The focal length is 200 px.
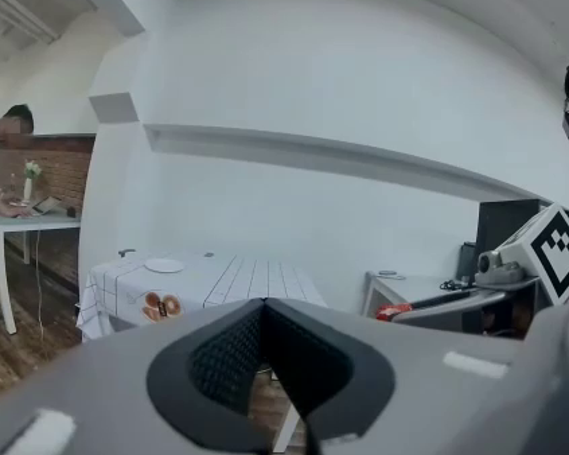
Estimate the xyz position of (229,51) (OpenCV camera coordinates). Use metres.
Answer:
(-0.343, -1.135, 0.999)

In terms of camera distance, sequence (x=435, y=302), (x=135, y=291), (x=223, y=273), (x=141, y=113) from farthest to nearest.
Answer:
(x=141, y=113) > (x=223, y=273) > (x=135, y=291) > (x=435, y=302)

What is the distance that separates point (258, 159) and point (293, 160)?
22.1 centimetres

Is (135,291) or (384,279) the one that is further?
(384,279)

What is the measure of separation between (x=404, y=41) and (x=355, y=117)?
839mm

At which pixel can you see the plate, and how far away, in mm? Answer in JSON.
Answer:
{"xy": [163, 264], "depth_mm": 729}

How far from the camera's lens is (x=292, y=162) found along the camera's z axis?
122.4 cm

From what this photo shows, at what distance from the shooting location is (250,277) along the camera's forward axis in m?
0.843

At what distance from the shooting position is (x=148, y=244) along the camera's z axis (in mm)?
1230

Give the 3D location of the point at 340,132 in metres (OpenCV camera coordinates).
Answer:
(0.328, -0.531, 1.059)

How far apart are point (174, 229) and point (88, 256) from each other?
684 mm

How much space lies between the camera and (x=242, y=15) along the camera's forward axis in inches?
38.29

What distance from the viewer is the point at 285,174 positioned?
122.7cm

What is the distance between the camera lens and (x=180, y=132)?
1.172 meters

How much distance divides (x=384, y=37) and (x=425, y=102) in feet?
1.868

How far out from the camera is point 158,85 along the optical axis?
3.293ft

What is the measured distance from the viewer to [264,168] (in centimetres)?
122.1

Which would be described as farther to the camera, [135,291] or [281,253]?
[281,253]
